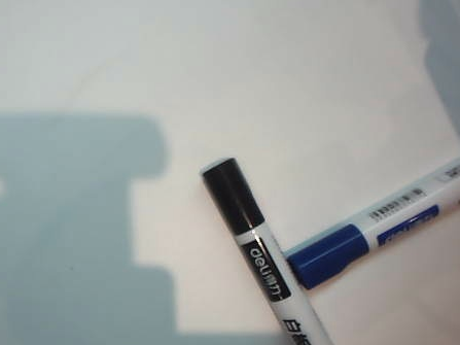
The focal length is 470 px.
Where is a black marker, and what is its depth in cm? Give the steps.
Position in the image: (283, 316)
Opposite edges: (279, 321), (311, 304)
Span in pixels = sqrt((311 - 279)^2 + (321 - 304)^2) = 36 px
Real span: about 1.5 cm
Distance = focal length * real span / span in pixels = 470 * 1.5 / 36 = 19.6 cm
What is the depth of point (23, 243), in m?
0.213
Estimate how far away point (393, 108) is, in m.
0.209
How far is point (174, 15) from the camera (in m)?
0.209
